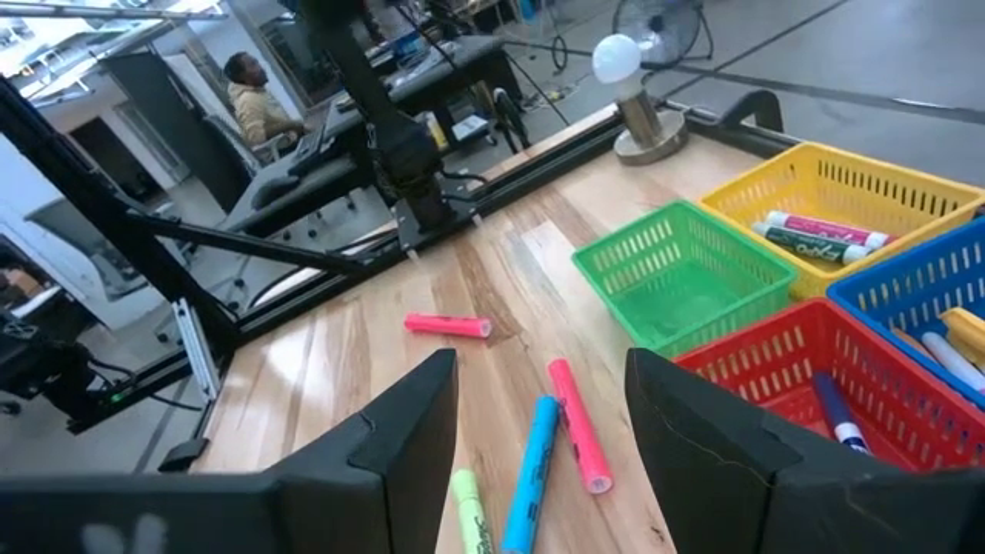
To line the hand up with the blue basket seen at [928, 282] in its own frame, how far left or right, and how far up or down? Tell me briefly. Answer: Move 25.0 cm to the right and 5.0 cm down.
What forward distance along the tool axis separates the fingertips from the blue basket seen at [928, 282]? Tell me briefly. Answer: 18.2 cm along the approach axis.
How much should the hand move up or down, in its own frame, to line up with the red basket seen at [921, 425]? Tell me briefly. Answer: Looks like 9.9 cm down.
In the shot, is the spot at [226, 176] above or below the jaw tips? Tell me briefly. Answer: The spot at [226, 176] appears above the jaw tips in the shot.
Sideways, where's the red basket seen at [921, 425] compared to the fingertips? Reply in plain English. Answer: 20.2 cm to the right to line up with the red basket seen at [921, 425].
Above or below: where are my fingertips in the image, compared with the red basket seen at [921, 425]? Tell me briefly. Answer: In the image, the fingertips are above the red basket seen at [921, 425].
